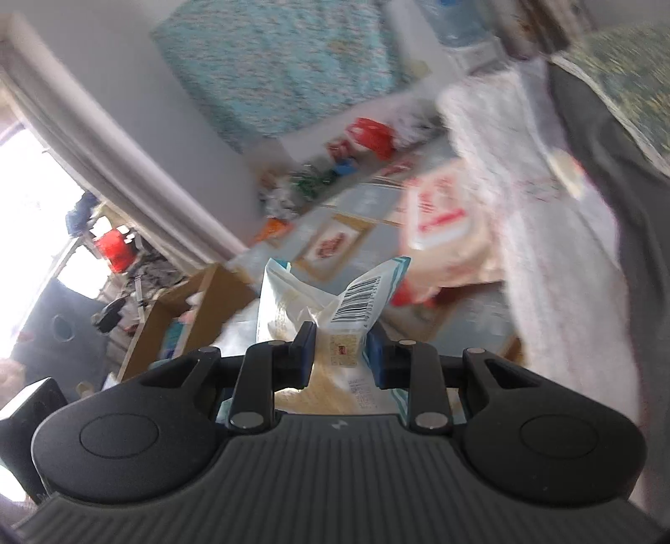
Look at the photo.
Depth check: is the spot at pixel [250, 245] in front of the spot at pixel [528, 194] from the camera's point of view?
No.
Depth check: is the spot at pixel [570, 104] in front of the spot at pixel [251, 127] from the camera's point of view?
Yes.
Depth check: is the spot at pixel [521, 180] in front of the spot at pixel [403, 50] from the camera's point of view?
Yes.
